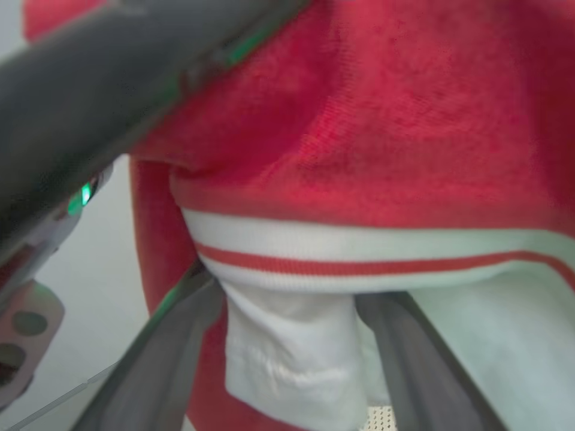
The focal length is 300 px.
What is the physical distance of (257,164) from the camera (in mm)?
73

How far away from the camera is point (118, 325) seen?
0.48 meters

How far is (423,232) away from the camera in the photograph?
0.08 metres

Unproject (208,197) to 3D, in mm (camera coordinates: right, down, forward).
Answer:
(-20, -5, 75)

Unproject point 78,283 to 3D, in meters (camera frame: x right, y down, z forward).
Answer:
(-0.342, 0.111, 0.462)

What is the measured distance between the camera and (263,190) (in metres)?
0.07

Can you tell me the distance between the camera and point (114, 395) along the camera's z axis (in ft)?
0.18

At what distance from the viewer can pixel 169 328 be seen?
6.9 centimetres

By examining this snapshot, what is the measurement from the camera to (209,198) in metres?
0.07

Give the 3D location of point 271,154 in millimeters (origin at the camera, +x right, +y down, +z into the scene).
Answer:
(-4, -15, 73)

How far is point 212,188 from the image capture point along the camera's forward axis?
74 mm

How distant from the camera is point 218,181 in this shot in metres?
0.07
